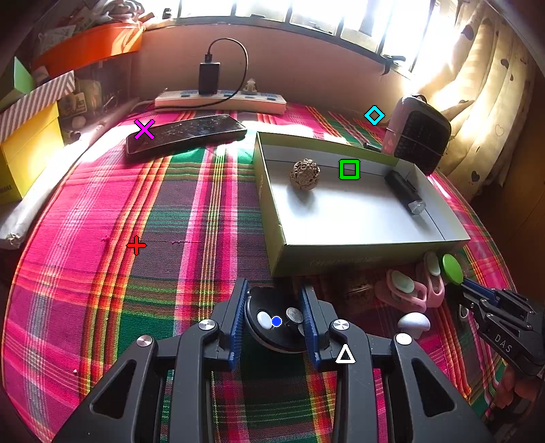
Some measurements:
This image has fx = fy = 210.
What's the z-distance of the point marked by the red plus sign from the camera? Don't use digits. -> five inches
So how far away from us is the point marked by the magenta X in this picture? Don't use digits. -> nine inches
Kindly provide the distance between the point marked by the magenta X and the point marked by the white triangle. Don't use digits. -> thirteen inches
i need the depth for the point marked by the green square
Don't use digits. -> ten inches
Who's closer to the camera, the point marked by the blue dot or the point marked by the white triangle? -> the point marked by the white triangle
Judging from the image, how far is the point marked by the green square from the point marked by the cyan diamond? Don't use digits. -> seventeen inches
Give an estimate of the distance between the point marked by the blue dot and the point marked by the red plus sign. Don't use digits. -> four inches
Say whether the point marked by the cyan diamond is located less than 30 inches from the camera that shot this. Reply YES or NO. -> YES
